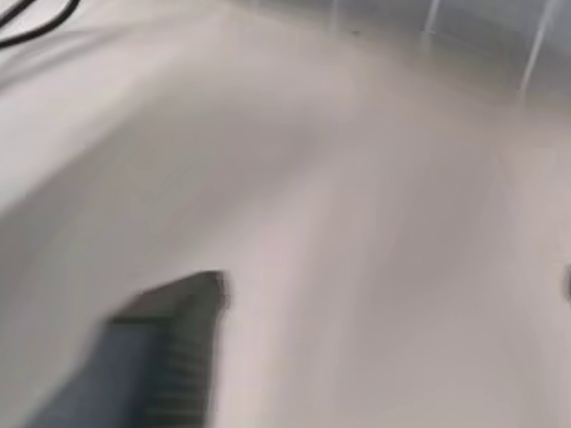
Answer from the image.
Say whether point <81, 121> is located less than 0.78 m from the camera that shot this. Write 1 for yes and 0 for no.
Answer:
1
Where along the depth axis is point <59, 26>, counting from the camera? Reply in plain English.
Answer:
Point <59, 26> sits 45.4 cm from the camera.
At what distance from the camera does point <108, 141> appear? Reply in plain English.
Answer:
From where the picture was taken, point <108, 141> is about 35.5 cm away.
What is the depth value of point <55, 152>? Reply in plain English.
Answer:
Looking through the camera, point <55, 152> is about 35.6 cm away.
